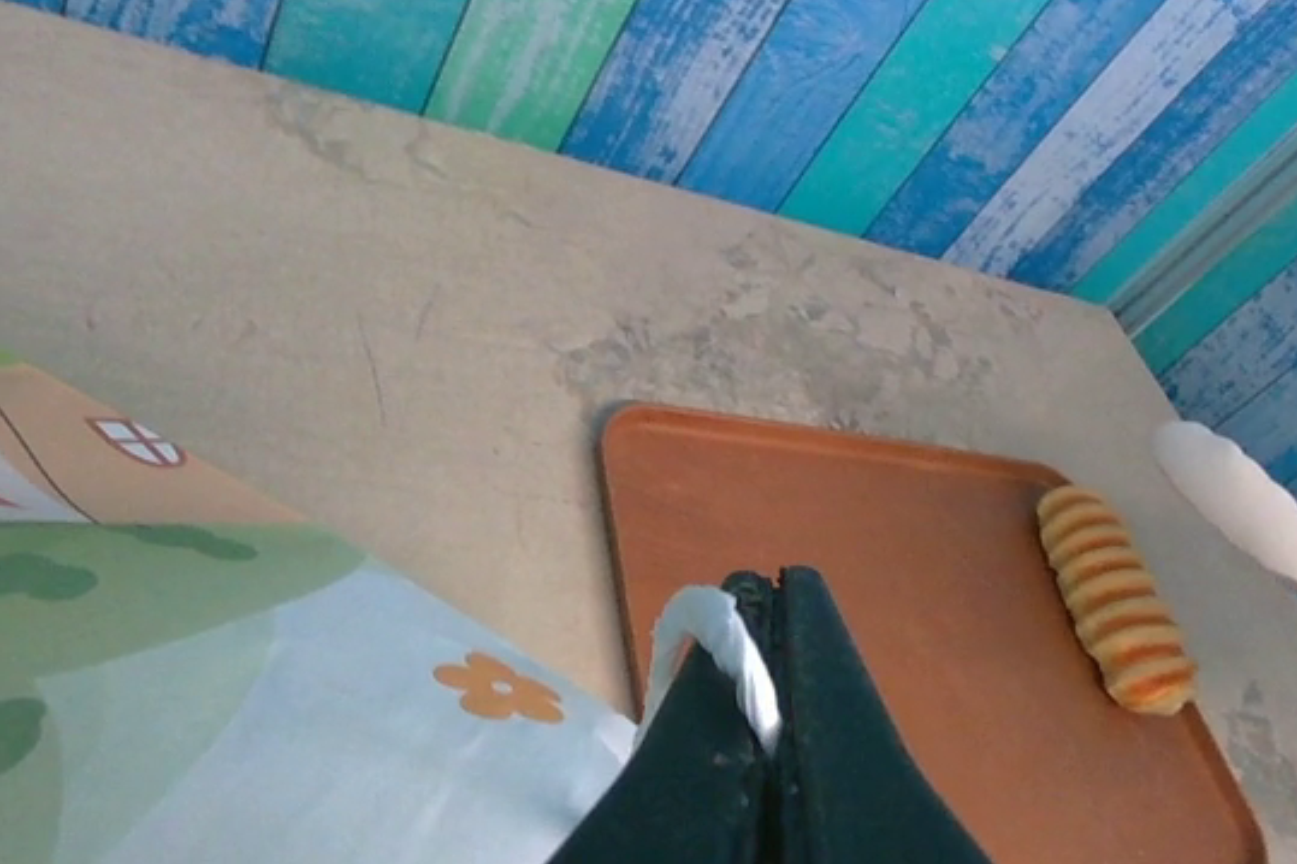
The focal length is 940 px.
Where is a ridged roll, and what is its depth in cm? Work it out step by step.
Location: (1117, 598)
Edges: (1072, 622), (1154, 581)
Size in pixels = √((1154 - 1072)² + (622 - 581)²) = 92 px
Real size ≈ 5.7 cm
Depth = focal length · real size / size in pixels = 940 · 5.7 / 92 = 58.2 cm
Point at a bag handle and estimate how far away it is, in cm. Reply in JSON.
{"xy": [706, 643], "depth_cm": 7.6}
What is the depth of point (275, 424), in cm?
38.6
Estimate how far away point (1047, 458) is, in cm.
70.1
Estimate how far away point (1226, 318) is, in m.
0.929
